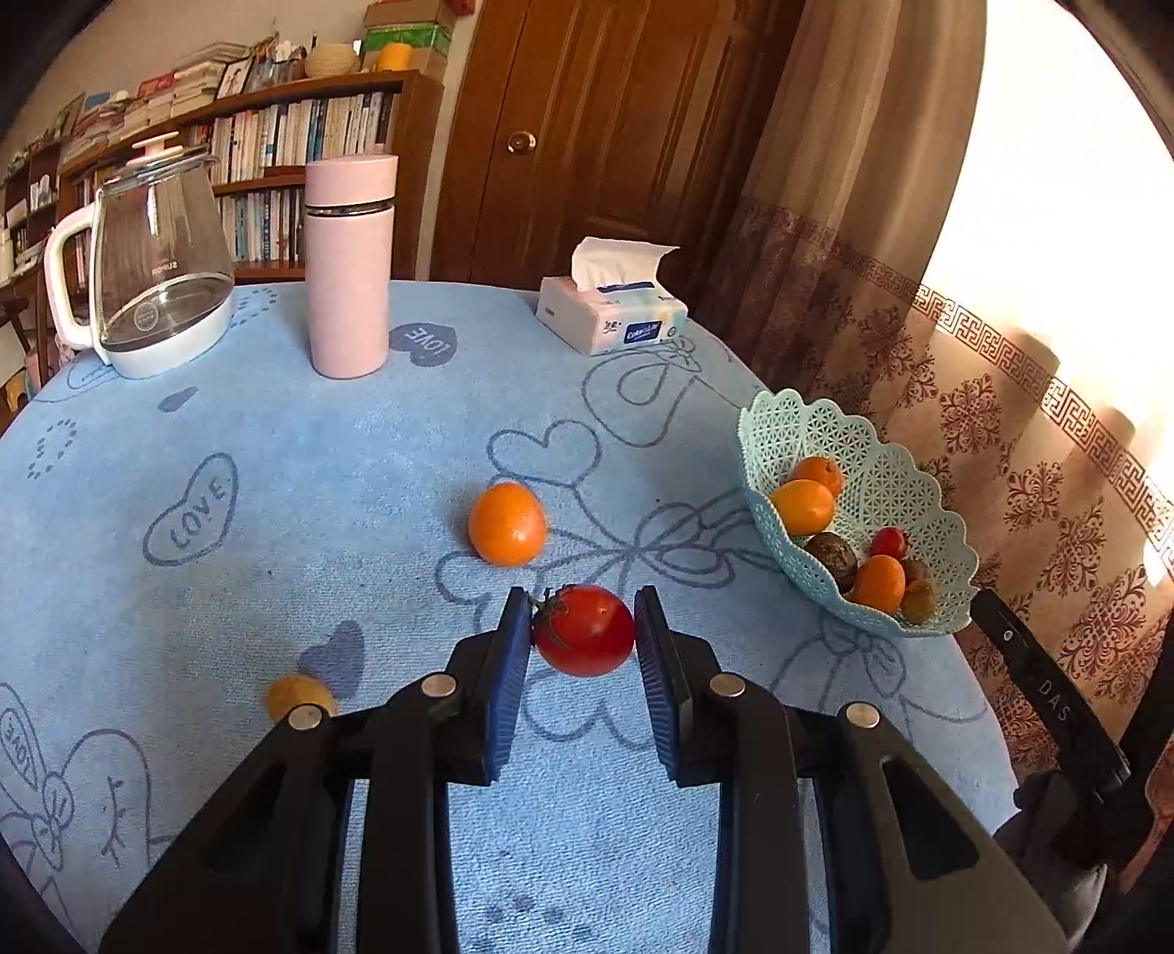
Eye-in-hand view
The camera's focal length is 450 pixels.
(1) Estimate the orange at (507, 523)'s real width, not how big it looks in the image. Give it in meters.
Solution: 0.04 m
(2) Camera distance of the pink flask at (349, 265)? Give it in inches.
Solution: 10 in
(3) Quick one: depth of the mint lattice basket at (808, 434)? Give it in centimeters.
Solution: 33 cm
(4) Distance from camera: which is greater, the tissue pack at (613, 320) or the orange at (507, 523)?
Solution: the tissue pack
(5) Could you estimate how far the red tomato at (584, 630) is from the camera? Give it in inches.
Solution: 4 in
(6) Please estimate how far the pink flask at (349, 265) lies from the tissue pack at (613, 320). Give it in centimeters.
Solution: 23 cm
